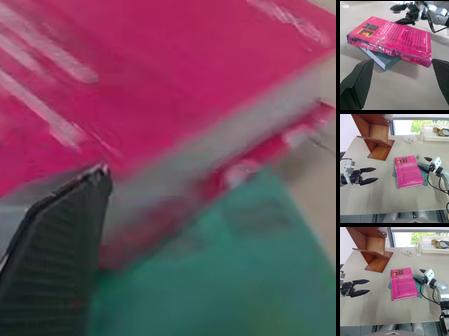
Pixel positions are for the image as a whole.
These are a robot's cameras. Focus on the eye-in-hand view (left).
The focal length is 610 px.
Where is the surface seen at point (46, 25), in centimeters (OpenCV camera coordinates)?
(-3.4, -4.1, 17.7)

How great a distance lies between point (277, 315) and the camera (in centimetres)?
13.7

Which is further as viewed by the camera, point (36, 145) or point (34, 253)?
point (36, 145)

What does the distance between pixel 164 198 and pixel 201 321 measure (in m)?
0.04

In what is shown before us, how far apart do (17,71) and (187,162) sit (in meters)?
0.05

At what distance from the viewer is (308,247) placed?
0.15 metres

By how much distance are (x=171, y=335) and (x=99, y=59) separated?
77 millimetres

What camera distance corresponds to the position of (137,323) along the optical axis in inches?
5.20

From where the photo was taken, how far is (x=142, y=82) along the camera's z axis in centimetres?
16.3

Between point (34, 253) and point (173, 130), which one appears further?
point (173, 130)

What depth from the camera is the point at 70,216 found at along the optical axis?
88mm

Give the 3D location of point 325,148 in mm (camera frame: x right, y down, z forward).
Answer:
(60, -7, 224)

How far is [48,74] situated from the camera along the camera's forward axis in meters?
0.16

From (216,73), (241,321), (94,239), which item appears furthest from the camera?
(216,73)

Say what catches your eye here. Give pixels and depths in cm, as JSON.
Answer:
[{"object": "book", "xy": [10, 46], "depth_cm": 16.7}]

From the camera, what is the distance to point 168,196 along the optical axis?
0.16 m

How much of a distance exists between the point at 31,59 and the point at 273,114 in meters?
0.07

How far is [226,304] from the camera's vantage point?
138mm
